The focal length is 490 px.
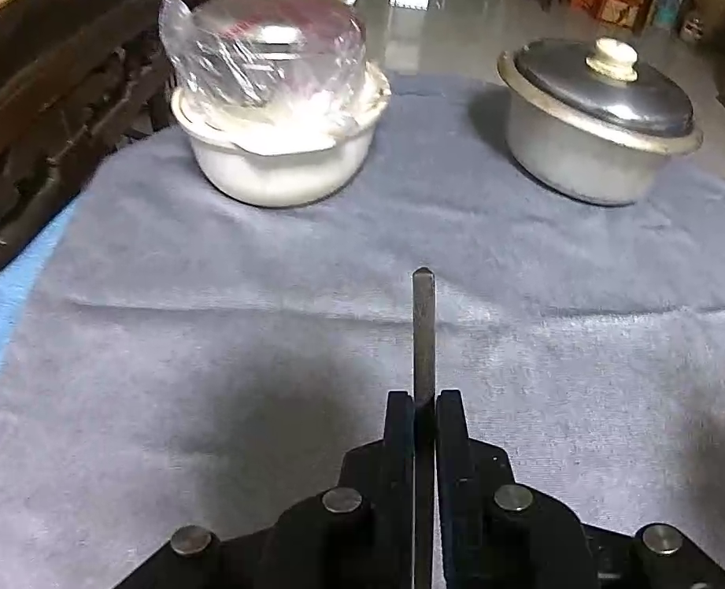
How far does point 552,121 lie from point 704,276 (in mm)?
211

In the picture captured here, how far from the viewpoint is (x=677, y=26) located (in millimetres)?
3463

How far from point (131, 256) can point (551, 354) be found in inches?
12.83

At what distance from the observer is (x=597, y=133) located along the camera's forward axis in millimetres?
350

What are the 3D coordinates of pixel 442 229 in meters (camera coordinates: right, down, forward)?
(0.065, -0.054, 0.394)

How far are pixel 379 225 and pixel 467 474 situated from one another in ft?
1.045

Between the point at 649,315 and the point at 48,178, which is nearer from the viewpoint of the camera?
the point at 649,315

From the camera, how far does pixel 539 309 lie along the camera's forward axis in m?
0.343

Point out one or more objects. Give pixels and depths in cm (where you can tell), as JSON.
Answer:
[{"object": "metal pot", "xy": [598, 135], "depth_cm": 35.1}, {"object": "thin dark chopstick", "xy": [423, 324]}, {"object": "grey cloth", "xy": [260, 355], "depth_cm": 30.7}, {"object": "white pot", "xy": [275, 166], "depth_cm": 34.8}]

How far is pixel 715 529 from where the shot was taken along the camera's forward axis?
0.742 ft

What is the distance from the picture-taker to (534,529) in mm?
70

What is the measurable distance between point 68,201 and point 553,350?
1.491 feet

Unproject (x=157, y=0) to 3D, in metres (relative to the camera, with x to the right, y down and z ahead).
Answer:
(-0.267, -0.360, 0.483)

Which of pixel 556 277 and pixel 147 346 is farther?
pixel 556 277

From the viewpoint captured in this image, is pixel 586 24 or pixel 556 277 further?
pixel 586 24

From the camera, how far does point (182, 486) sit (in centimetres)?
24.7

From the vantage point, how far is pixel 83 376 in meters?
0.283

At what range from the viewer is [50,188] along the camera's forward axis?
1.287 ft
